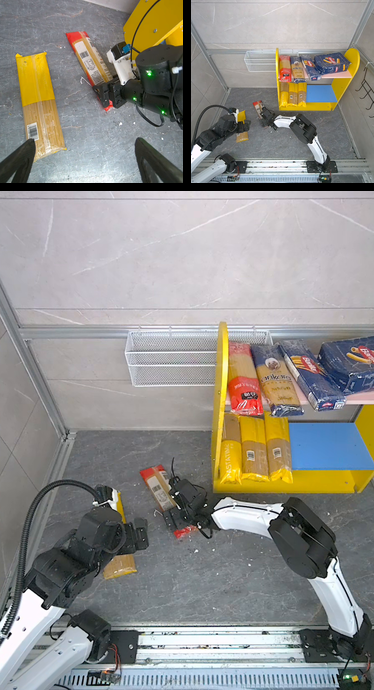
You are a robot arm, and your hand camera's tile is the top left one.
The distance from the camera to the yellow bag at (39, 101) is 27.1 cm.
